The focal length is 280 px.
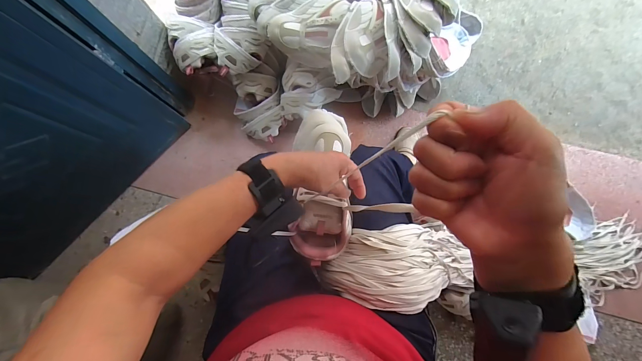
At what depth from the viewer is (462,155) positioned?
6.63 inches

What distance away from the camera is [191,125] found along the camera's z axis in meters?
1.01

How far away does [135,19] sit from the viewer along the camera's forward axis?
768 mm

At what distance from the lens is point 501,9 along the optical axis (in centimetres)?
121.9

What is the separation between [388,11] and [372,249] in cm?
55.3

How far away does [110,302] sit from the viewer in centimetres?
20.3

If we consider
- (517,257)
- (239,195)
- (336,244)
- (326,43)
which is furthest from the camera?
(326,43)

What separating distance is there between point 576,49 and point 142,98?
165.8cm

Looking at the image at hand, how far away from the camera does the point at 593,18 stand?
4.121ft

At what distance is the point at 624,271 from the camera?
87.7 centimetres

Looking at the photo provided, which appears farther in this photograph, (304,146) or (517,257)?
(304,146)

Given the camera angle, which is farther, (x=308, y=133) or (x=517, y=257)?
(x=308, y=133)

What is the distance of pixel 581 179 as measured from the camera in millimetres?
955

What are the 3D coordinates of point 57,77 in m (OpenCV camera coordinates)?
(-0.552, -0.217, 0.587)

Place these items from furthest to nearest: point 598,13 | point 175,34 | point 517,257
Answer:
point 598,13, point 175,34, point 517,257

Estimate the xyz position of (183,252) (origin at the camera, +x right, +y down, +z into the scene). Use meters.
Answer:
(-0.122, 0.064, 0.249)

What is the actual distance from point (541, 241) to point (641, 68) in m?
1.69

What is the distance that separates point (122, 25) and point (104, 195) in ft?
1.68

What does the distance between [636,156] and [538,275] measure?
1.33 meters

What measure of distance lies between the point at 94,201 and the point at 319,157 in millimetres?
889

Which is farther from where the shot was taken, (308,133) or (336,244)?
(308,133)

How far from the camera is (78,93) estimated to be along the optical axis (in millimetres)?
642

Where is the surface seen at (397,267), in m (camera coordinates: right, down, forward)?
(0.117, 0.133, 0.427)
